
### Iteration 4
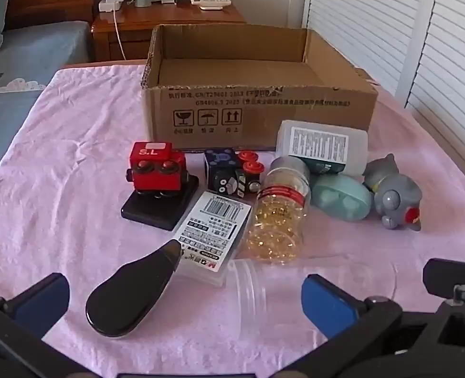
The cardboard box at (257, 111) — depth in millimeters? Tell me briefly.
About 353 millimetres from the camera.
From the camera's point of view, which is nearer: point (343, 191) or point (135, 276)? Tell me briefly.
I'd say point (135, 276).
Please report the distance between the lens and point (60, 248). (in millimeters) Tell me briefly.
About 268 millimetres from the camera.

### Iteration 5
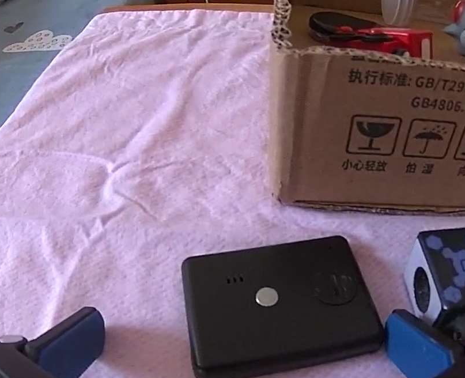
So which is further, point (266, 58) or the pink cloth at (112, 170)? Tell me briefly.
That's point (266, 58).
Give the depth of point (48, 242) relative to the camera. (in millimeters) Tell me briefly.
Depth: 179 millimetres.
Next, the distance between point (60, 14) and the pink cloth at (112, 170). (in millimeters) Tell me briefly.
Straight line: 550 millimetres.

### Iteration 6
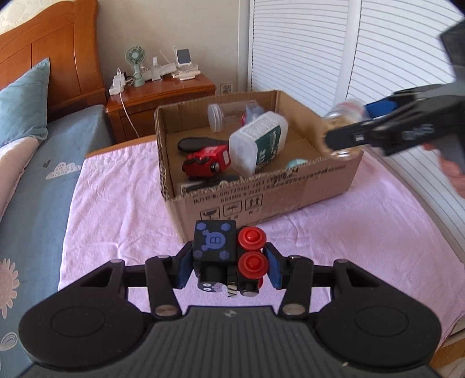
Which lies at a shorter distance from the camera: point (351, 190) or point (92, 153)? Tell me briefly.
That would be point (351, 190).
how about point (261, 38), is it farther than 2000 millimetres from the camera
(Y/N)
N
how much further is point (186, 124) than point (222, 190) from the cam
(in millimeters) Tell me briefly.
195 millimetres behind.
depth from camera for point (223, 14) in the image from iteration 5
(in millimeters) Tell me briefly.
365 millimetres, roughly.
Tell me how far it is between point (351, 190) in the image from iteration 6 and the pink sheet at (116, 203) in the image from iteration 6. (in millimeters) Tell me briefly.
357 millimetres or so.
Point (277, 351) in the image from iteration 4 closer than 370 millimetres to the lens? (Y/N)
Y
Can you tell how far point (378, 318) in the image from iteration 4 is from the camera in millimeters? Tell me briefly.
84 millimetres or so.
